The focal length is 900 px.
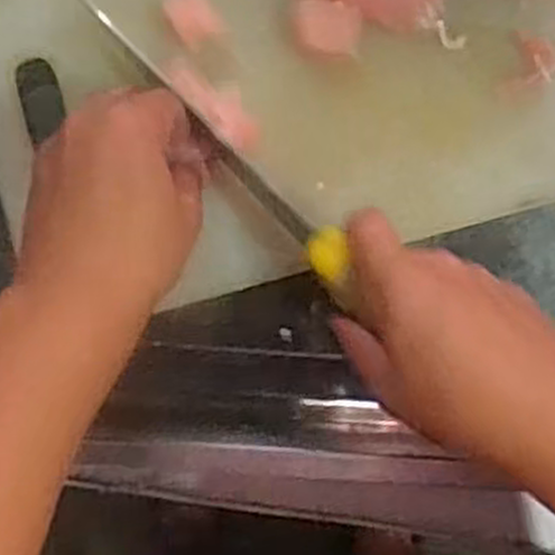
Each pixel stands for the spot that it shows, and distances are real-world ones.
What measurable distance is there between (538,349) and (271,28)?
0.686 ft

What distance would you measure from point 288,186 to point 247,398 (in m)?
0.108

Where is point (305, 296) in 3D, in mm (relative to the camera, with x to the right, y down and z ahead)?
(14, 9, 456)

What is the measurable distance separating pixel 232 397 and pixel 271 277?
6.3 cm

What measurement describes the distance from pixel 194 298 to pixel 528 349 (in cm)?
17.4

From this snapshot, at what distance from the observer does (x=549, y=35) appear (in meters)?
0.447

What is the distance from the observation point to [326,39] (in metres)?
0.443

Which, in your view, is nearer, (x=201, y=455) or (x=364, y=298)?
(x=364, y=298)

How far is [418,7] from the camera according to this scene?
17.34 inches

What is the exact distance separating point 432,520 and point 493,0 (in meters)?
0.263

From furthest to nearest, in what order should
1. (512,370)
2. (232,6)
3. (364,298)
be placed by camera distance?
(232,6) > (364,298) > (512,370)

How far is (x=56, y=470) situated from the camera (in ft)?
1.076

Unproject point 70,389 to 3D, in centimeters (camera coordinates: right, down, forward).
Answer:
(-7.5, 4.0, 33.7)

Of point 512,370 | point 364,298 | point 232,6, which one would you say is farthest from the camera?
point 232,6

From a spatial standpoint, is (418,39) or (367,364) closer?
(367,364)

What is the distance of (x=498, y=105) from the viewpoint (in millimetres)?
445

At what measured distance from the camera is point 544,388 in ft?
1.073

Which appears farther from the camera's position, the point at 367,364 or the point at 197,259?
the point at 197,259

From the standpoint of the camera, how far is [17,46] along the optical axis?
1.459 ft

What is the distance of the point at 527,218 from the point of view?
1.544 feet

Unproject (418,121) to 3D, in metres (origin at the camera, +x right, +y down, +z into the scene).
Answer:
(0.072, -0.079, 0.449)

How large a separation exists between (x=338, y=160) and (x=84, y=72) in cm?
13.4

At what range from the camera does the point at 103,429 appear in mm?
451
